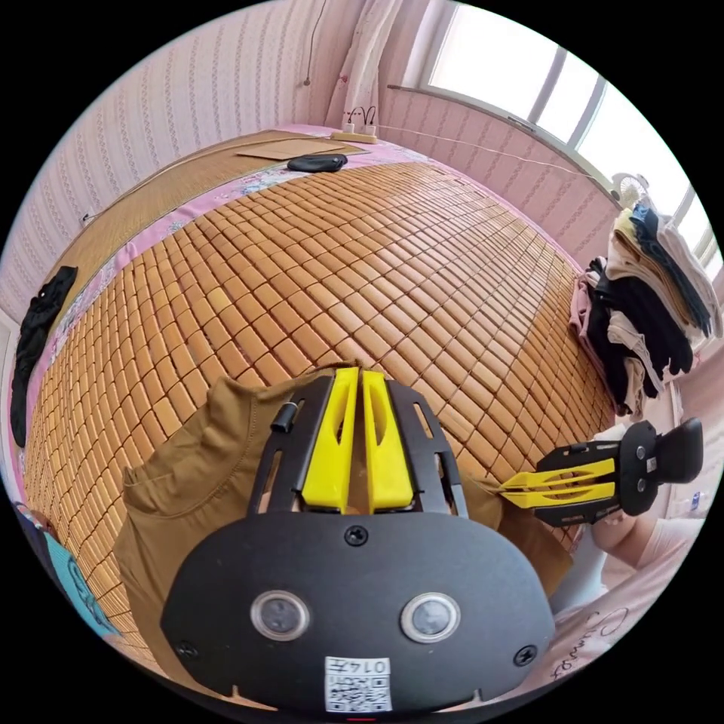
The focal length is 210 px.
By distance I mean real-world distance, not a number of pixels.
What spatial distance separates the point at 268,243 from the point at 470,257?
360 millimetres

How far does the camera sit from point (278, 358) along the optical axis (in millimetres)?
217

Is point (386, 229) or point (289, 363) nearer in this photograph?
point (289, 363)

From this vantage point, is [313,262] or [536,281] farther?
[536,281]

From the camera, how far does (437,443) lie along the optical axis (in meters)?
0.078

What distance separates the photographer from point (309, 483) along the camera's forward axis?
63 millimetres

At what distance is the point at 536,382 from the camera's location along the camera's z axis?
0.255 metres

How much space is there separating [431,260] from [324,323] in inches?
8.47

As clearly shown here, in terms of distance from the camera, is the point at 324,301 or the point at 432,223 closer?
the point at 324,301

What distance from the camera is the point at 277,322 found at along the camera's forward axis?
0.762ft

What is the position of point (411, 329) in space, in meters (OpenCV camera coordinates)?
(0.057, -0.049, 0.255)

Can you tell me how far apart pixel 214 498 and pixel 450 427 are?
0.255 m

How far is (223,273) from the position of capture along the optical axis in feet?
0.817

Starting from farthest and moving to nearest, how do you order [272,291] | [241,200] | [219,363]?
[241,200] > [272,291] > [219,363]

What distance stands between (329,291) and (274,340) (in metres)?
0.095

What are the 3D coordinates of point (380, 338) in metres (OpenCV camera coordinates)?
(0.018, -0.037, 0.244)

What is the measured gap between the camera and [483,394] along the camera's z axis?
23.5cm

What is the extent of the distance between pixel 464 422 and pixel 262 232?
41.5 cm

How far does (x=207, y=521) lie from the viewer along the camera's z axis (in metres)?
0.142

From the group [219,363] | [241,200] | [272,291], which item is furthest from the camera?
[241,200]

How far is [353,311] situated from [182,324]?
0.749ft

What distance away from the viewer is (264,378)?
0.207 m

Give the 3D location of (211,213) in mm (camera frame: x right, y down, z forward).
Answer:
(-328, -333, 306)
